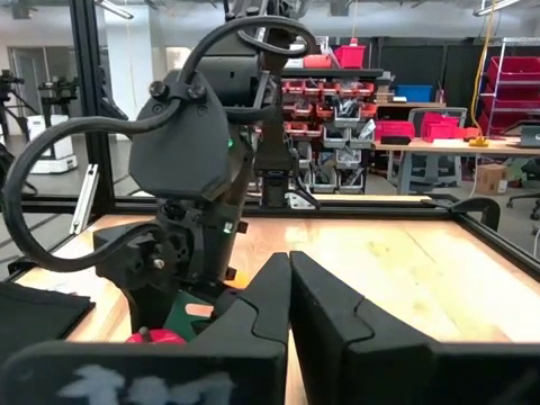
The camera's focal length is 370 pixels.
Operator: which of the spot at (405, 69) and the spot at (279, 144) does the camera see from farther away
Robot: the spot at (405, 69)
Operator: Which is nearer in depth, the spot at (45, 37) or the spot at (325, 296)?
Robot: the spot at (325, 296)
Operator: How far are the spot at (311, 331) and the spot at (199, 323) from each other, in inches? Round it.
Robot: approx. 11 inches
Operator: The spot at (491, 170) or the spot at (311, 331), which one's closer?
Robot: the spot at (311, 331)
